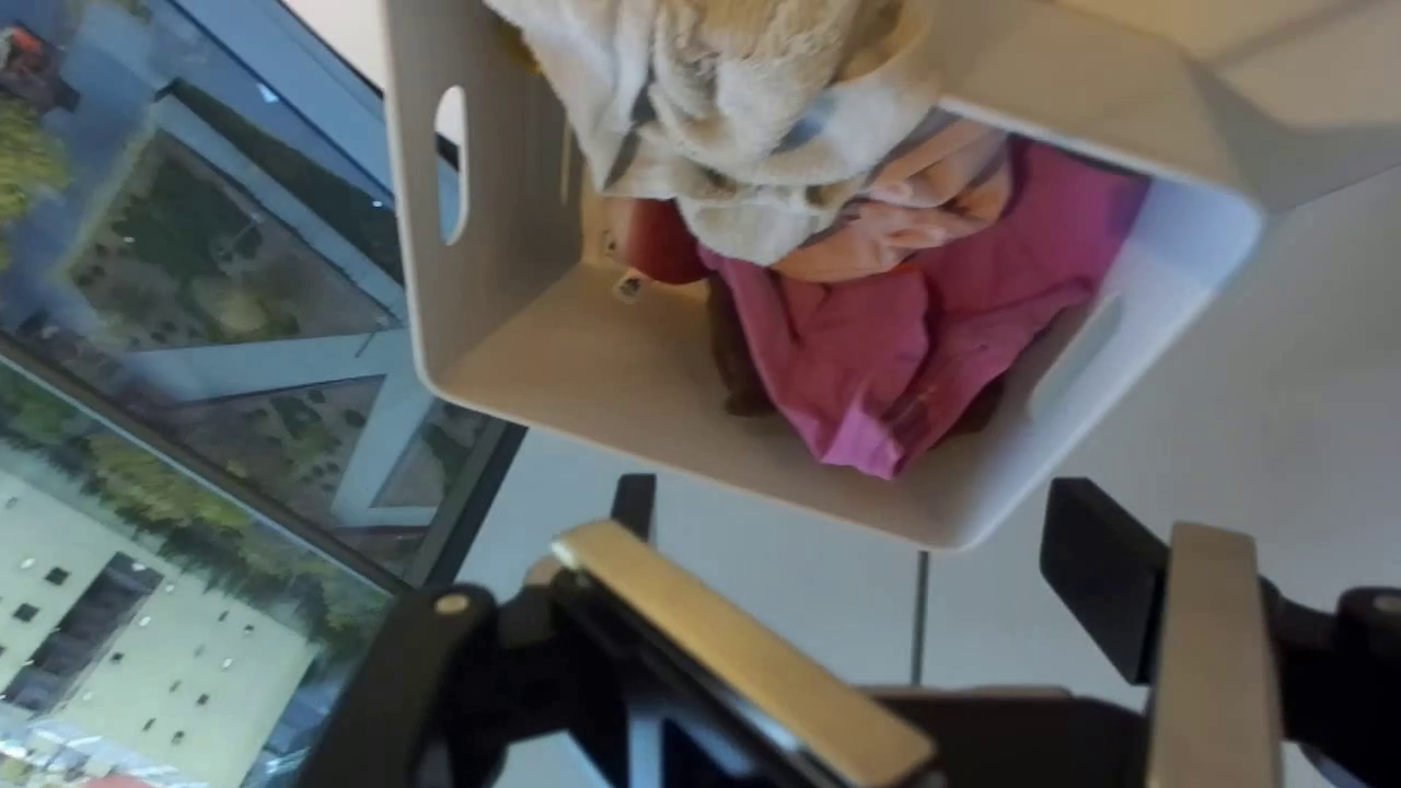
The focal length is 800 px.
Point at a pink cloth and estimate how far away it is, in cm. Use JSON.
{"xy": [878, 348], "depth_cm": 46.6}
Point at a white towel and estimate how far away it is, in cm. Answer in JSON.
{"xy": [741, 100], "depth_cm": 33.2}
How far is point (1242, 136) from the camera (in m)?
0.46
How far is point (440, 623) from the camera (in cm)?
10.0
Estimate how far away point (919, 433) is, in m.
0.47
